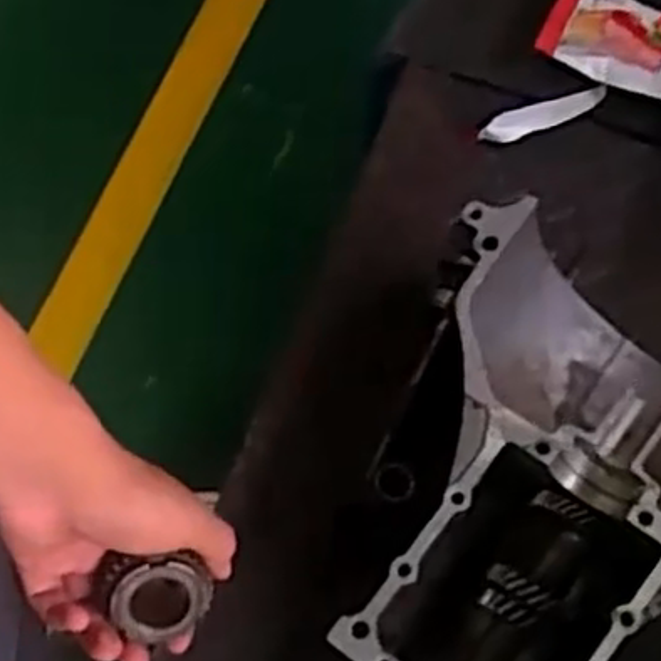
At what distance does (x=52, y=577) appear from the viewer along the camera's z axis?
54.4cm

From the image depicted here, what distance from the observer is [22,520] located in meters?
0.482

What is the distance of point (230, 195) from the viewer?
158.2 cm

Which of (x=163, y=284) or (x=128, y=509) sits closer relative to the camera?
(x=128, y=509)

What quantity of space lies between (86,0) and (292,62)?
564 millimetres

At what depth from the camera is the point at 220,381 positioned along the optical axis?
1.360 meters

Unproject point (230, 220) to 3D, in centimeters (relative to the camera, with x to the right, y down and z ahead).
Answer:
(-14.2, -15.5, 154.8)

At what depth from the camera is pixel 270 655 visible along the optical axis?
68.7 centimetres

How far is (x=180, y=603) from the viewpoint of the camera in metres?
0.562

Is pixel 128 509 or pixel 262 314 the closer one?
pixel 128 509

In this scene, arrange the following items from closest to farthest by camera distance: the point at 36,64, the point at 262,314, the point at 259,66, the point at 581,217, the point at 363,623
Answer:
the point at 363,623, the point at 581,217, the point at 262,314, the point at 259,66, the point at 36,64

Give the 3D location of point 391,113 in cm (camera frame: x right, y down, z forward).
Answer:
(4.7, -16.9, 86.4)

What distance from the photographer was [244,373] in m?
1.344

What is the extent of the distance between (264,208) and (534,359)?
0.822 metres

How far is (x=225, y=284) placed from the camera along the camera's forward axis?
146.6cm

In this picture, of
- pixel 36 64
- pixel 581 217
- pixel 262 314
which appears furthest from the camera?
pixel 36 64

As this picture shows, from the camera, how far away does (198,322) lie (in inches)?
56.63

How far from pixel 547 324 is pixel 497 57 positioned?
0.232 metres

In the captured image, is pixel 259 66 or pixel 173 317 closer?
pixel 173 317

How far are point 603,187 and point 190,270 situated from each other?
767 millimetres

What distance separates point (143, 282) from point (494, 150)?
77.7 centimetres

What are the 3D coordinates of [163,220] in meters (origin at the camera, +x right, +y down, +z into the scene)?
(-0.242, -0.158, 1.574)

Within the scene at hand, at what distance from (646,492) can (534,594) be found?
0.091 metres
